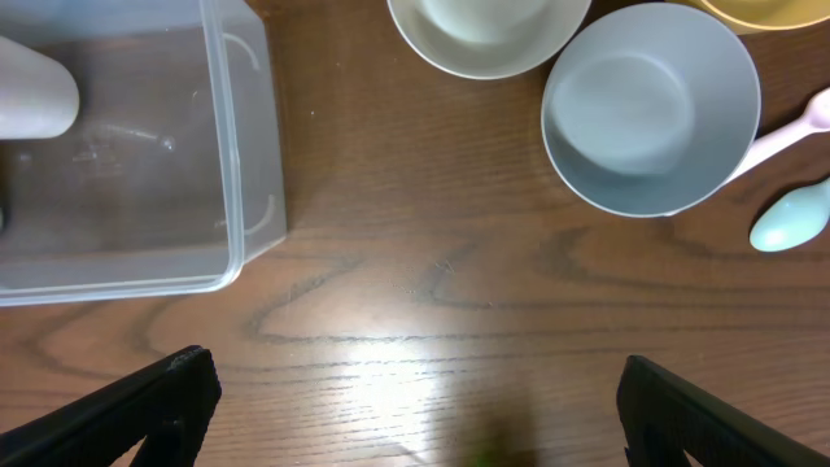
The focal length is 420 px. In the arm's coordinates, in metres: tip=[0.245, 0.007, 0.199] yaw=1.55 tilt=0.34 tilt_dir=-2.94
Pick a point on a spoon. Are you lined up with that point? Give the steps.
Spoon: pixel (791, 222)
Going straight down, the gripper lands at: (434, 252)
Error right in the picture ~ 0.234 m
Error up in the picture ~ 0.026 m
Picture right, in the arm's axes = (cos(yaw), sin(yaw)) = (cos(1.55), sin(1.55)) = (0.021, 1.000)
Picture up, in the arm's axes = (-sin(yaw), cos(yaw)) = (-1.000, 0.021)
Move = error right * picture right + error up * picture up = 0.234 * (0.021, 1.000) + 0.026 * (-1.000, 0.021) = (-0.021, 0.235) m
New position = tip + move = (0.245, 0.007) + (-0.021, 0.235) = (0.224, 0.242) m
Length of the move = sqrt((-0.021)**2 + 0.235**2) = 0.236 m
Lined up (within 0.02 m)? 0.236 >= 0.02, so no
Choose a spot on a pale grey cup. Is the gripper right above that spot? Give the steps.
Pale grey cup: pixel (652, 101)
Going straight down, the gripper lands at: (434, 252)
Error right in the picture ~ 0.144 m
Error up in the picture ~ 0.105 m
Picture right, in the arm's axes = (cos(yaw), sin(yaw)) = (cos(1.55), sin(1.55)) = (0.021, 1.000)
Picture up, in the arm's axes = (-sin(yaw), cos(yaw)) = (-1.000, 0.021)
Move = error right * picture right + error up * picture up = 0.144 * (0.021, 1.000) + 0.105 * (-1.000, 0.021) = (-0.102, 0.146) m
New position = tip + move = (0.245, 0.007) + (-0.102, 0.146) = (0.143, 0.153) m
Length of the move = sqrt((-0.102)**2 + 0.146**2) = 0.178 m
Lined up (within 0.02 m)? 0.178 >= 0.02, so no
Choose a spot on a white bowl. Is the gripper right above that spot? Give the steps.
White bowl: pixel (485, 39)
Going straight down, the gripper lands at: (434, 252)
Error right in the picture ~ 0.033 m
Error up in the picture ~ 0.147 m
Picture right, in the arm's axes = (cos(yaw), sin(yaw)) = (cos(1.55), sin(1.55)) = (0.021, 1.000)
Picture up, in the arm's axes = (-sin(yaw), cos(yaw)) = (-1.000, 0.021)
Move = error right * picture right + error up * picture up = 0.033 * (0.021, 1.000) + 0.147 * (-1.000, 0.021) = (-0.146, 0.036) m
New position = tip + move = (0.245, 0.007) + (-0.146, 0.036) = (0.099, 0.043) m
Length of the move = sqrt((-0.146)**2 + 0.036**2) = 0.150 m
Lined up (within 0.02 m)? 0.150 >= 0.02, so no
